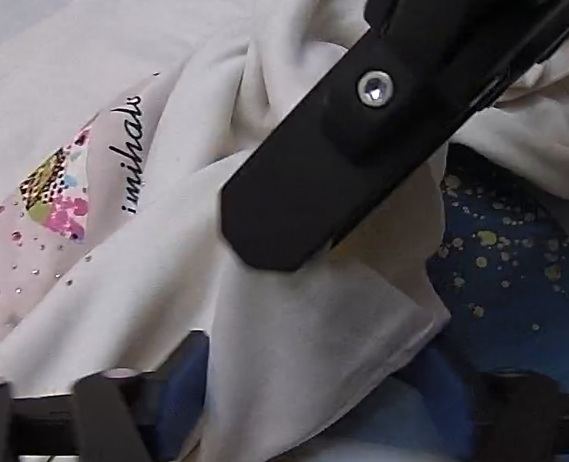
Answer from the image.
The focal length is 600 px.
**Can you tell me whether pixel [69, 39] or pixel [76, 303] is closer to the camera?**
It's pixel [76, 303].

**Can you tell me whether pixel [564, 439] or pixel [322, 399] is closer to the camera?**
It's pixel [564, 439].

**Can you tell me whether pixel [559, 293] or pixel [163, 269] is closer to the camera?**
It's pixel [163, 269].

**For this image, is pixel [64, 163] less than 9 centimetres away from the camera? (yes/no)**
No

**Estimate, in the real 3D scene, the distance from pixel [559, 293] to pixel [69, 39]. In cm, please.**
Estimated: 27.7 centimetres.

